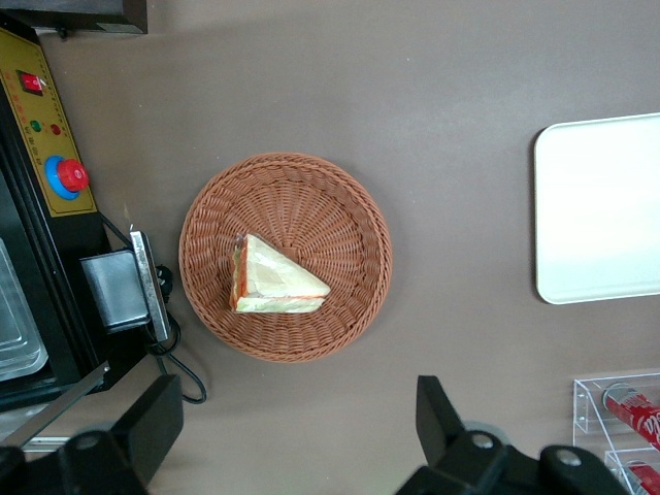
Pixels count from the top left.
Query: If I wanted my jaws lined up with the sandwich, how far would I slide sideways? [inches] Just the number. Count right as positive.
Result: -2.4
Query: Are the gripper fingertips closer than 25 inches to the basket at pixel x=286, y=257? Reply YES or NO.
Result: YES
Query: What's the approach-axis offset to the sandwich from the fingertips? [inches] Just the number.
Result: 13.7
